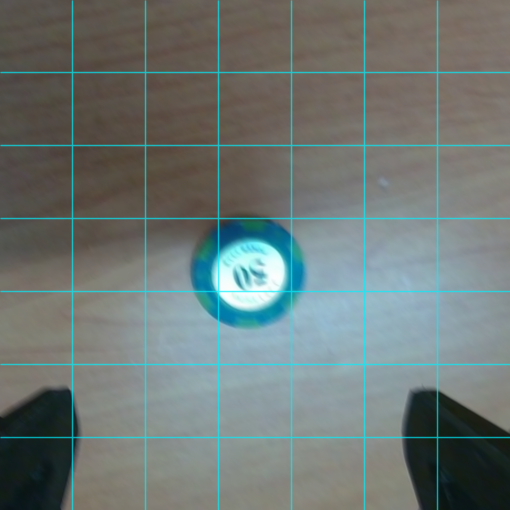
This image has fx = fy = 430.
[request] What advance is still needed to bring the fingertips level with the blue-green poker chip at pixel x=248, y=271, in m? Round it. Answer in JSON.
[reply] {"answer_m": 0.06}
